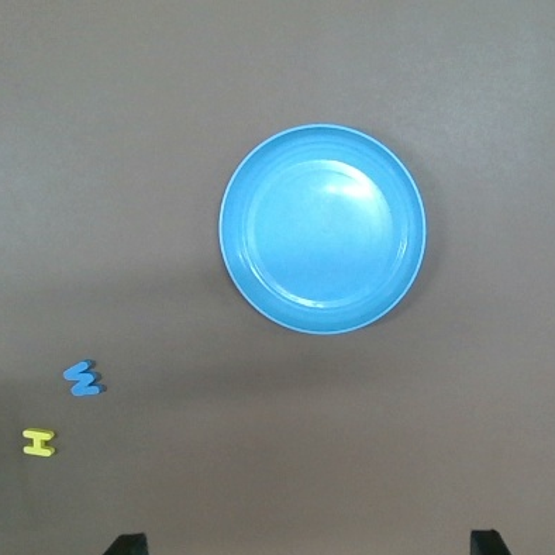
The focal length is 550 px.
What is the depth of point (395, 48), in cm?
49.4
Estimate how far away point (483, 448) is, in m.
0.595
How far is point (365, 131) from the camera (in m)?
0.514
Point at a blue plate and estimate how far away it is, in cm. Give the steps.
Position in the image: (324, 230)
Endpoints: (322, 124), (322, 334)
Size in the image = 334 − 124 = 210 px
True size ≈ 19.8 cm
Depth = focal length × true size / size in the image = 550 × 19.8 / 210 = 51.9 cm
